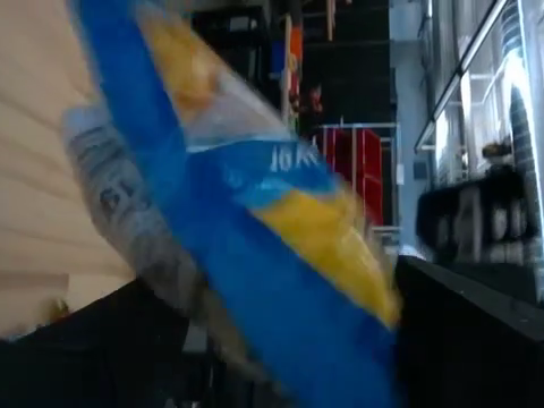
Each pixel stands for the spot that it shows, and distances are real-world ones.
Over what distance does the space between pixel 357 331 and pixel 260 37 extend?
3004 mm

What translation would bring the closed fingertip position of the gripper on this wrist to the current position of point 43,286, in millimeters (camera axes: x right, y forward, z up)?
(-191, 178, -46)

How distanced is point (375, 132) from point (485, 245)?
425.3 cm

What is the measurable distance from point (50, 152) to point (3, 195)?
0.056m

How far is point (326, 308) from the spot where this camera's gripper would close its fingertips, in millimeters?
39

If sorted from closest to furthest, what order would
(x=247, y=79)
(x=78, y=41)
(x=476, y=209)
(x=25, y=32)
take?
(x=476, y=209), (x=25, y=32), (x=78, y=41), (x=247, y=79)

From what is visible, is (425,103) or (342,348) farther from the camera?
(425,103)

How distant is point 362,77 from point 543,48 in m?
1.726

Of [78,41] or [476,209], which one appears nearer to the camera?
[476,209]

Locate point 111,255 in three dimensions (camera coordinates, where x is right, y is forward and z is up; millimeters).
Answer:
(-167, 377, -54)

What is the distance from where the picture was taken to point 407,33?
4.367m

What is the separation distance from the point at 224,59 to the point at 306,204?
289.4 centimetres

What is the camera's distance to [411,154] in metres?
4.163

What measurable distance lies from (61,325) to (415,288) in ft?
0.255

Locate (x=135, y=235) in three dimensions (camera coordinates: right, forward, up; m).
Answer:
(-0.028, 0.075, -0.006)

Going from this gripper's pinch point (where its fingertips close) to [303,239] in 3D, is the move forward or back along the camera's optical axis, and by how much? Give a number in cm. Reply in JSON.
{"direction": "back", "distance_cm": 3.7}

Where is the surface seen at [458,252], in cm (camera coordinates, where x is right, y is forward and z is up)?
(10.0, 19.7, -2.6)

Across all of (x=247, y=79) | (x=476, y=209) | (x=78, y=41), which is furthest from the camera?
(x=247, y=79)

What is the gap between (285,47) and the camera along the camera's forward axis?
2.862 m

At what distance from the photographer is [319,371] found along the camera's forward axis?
70 millimetres

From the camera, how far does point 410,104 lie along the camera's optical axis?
4191 millimetres

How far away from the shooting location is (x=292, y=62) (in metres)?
2.902

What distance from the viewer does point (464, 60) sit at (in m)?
4.076

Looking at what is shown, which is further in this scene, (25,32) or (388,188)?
(388,188)

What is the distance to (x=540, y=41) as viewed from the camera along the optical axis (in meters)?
3.464

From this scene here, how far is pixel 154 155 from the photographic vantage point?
0.245ft

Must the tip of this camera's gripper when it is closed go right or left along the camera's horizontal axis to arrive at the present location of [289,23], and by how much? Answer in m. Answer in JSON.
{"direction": "right", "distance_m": 0.130}
